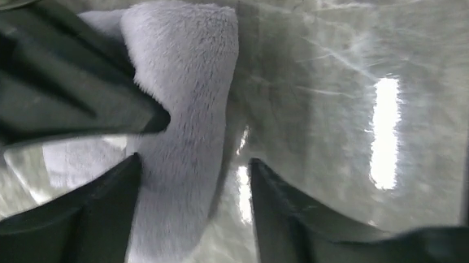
How far does the camera sit from the plain grey terry towel located at x=182, y=45? Roughly is fine. Spell it out.

fourteen centimetres

